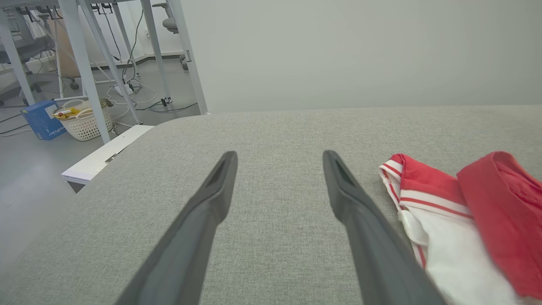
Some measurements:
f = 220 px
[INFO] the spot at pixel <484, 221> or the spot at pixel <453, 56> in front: The spot at pixel <484, 221>.
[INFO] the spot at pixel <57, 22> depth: 1762 millimetres.
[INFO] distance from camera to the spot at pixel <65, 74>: 2094 millimetres.
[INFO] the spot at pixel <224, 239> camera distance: 225 millimetres.
